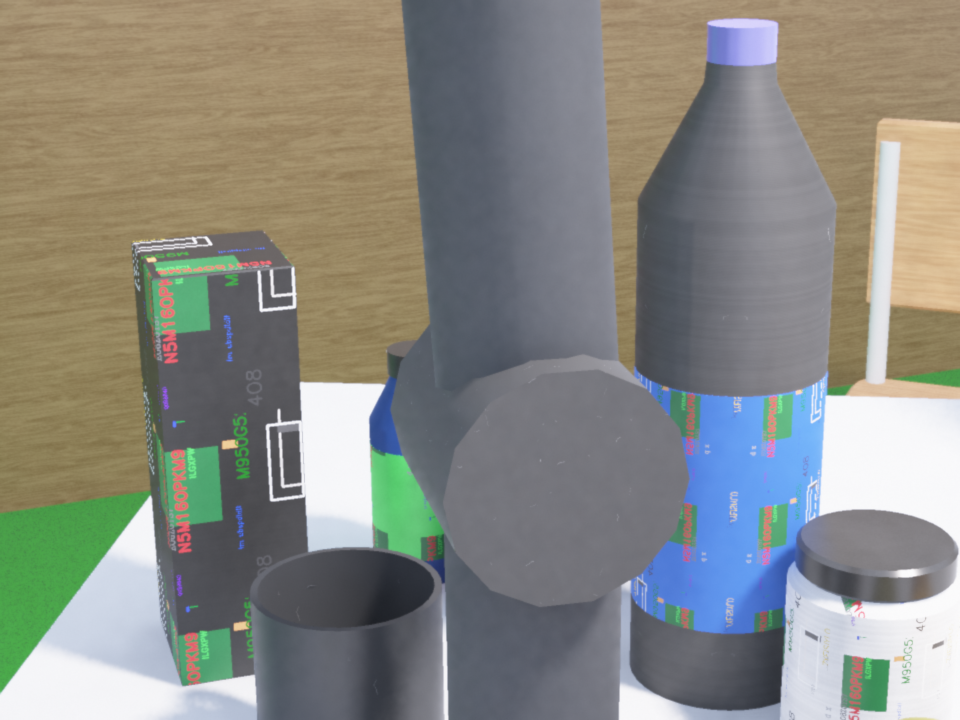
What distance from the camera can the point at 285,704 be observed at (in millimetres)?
687

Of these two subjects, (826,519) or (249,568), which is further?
(249,568)

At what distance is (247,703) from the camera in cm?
80.6

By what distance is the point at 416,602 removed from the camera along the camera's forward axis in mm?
735

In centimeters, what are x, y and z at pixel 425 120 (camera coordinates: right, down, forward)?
(-1.7, -7.3, 52.3)

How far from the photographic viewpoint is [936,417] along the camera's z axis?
45.77 inches

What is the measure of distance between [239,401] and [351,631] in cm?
15.9

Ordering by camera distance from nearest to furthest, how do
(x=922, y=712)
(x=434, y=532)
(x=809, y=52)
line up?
(x=922, y=712) → (x=434, y=532) → (x=809, y=52)

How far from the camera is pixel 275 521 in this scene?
81.1 centimetres

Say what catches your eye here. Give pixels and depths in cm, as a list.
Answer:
- mug [348, 658]: 67.2 cm
- jar [871, 619]: 71.1 cm

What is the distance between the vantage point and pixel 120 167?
3.162m

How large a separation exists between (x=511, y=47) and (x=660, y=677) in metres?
0.395

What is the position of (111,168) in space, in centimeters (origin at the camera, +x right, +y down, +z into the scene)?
(-68.2, -35.4, 315.6)

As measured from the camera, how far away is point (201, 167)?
321.8cm

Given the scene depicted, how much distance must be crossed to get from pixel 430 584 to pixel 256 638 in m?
0.077

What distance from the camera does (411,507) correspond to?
90.8 centimetres

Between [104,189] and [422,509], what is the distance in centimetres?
238.3
